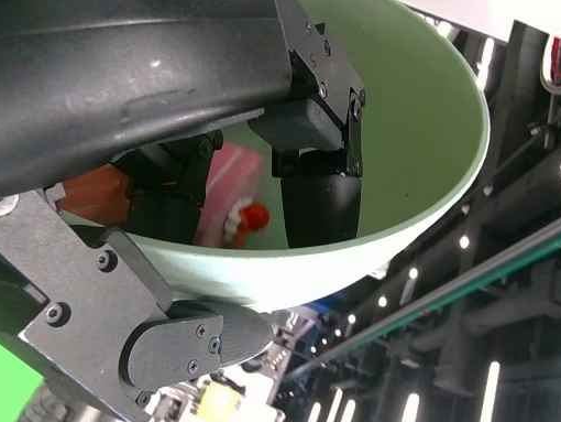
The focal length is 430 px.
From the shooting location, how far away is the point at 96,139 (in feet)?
0.205

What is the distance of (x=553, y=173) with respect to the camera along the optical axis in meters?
3.892

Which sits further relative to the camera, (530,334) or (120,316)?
(530,334)

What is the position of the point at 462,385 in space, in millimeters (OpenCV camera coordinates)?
(1860, 1776, 4279)

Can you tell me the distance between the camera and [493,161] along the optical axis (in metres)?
4.920

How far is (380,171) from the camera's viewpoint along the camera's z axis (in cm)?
21.3

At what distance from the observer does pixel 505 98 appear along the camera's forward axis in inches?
200.60

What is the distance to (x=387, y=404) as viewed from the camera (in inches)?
220.46

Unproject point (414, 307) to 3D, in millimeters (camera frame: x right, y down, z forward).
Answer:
(1708, 1235, 5410)

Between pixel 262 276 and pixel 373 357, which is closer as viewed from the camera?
pixel 262 276

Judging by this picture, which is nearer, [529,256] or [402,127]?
[402,127]

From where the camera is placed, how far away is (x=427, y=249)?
5.958 m

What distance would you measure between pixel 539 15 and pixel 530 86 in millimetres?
3608

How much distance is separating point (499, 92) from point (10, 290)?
613.5cm

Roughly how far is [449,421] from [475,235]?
2.029 metres

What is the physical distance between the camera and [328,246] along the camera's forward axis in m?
0.115

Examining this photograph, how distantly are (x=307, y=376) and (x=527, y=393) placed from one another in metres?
3.784

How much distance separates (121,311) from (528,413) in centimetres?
417.3

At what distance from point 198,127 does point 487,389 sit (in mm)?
4461

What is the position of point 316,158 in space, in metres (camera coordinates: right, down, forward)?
(0.011, -0.017, 0.137)

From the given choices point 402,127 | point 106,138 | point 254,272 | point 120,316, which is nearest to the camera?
point 106,138

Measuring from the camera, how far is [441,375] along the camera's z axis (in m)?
4.550

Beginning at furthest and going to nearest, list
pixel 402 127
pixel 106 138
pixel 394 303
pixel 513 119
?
pixel 394 303 > pixel 513 119 > pixel 402 127 > pixel 106 138
